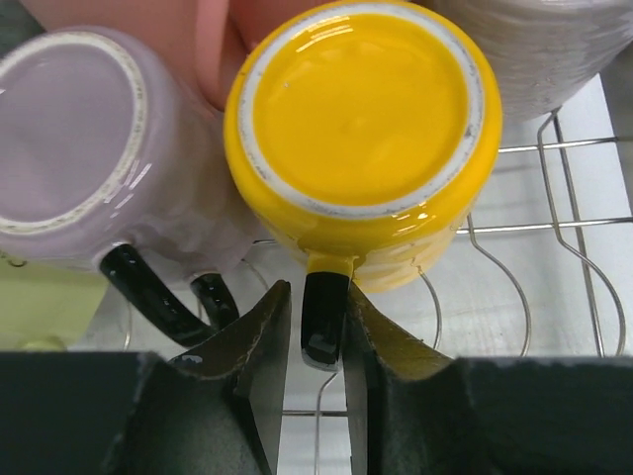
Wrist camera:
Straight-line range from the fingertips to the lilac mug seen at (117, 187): 77 mm.
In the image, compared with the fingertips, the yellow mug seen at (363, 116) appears higher.
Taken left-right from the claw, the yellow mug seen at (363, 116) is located 13 mm to the right.
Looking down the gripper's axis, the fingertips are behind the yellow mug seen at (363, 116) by 20 mm.
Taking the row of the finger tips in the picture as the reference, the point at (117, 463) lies below it.
